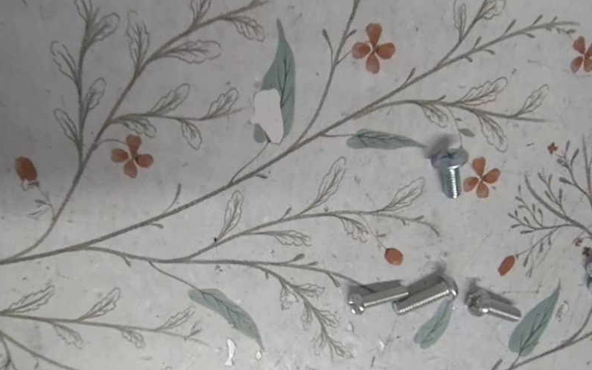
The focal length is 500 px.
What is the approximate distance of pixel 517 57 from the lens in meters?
0.198

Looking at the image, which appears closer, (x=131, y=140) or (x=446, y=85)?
(x=131, y=140)

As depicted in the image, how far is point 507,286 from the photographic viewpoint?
210mm

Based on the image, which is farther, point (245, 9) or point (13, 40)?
point (245, 9)

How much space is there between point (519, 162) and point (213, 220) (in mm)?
117

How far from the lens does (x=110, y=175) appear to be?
0.156 meters

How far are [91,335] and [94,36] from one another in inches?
3.51

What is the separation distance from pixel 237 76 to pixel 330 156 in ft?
0.133

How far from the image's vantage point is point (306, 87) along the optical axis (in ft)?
0.573

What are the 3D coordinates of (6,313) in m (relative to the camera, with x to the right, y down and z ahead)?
(-0.094, 0.039, 0.149)

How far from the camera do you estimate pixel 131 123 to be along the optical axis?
15.7 cm

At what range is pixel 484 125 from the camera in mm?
198

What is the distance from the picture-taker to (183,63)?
6.33 inches

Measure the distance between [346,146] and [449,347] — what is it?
88 millimetres

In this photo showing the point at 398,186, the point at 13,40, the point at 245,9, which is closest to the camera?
the point at 13,40

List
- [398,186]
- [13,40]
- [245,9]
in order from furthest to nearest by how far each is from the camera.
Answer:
1. [398,186]
2. [245,9]
3. [13,40]

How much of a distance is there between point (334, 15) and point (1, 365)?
0.502ft

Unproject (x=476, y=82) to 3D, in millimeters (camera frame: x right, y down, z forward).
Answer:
(61, -32, 194)

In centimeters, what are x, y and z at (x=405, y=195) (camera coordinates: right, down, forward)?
(3.8, 0.5, 19.1)

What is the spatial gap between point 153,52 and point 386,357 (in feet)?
0.439

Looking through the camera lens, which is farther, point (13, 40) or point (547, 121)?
point (547, 121)

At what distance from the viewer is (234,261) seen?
0.567 feet

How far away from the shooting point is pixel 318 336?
18.6 cm
